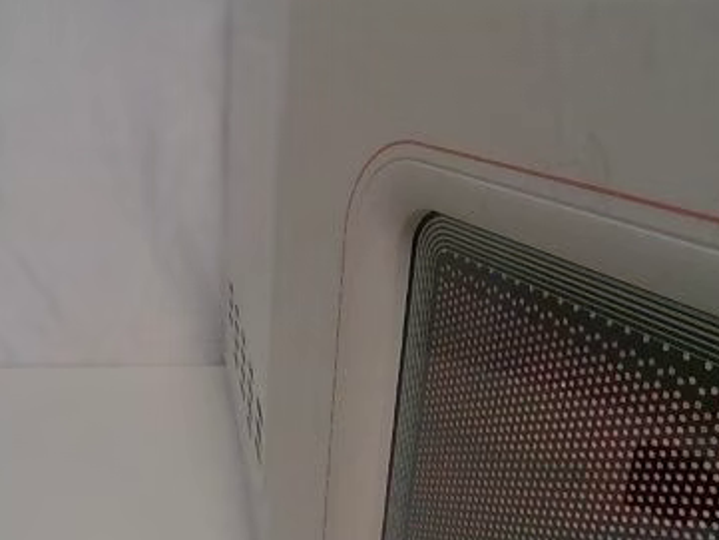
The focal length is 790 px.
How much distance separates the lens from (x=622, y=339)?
151 mm

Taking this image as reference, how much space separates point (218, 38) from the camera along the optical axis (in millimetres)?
499

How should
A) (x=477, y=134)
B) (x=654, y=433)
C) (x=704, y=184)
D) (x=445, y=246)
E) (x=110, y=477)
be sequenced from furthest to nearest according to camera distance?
(x=110, y=477)
(x=445, y=246)
(x=477, y=134)
(x=654, y=433)
(x=704, y=184)

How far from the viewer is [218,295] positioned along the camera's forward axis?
55.6 cm

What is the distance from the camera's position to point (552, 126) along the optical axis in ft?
0.490

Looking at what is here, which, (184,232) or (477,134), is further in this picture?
(184,232)

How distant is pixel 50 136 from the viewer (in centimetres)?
49.5

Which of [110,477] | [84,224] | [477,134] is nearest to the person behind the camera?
[477,134]

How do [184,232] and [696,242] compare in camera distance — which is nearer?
[696,242]

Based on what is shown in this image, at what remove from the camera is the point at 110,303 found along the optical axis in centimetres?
54.0

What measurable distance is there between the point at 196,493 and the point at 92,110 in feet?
0.822

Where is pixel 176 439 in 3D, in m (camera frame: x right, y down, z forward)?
(-0.111, 0.102, 0.464)

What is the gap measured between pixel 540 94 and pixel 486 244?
0.040 m

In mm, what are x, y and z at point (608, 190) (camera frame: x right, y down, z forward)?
(42, -13, 140)

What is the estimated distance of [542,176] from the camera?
15.2cm

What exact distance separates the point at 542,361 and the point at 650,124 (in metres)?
0.056

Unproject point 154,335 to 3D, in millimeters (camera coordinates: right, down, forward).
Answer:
(-147, 47, 554)

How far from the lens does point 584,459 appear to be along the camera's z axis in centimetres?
16.1

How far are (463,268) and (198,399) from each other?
14.20 inches

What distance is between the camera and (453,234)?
0.190 metres

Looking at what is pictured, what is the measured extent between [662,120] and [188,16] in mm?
414

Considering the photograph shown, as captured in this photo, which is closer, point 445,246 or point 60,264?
point 445,246

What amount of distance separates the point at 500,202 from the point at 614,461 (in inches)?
2.17
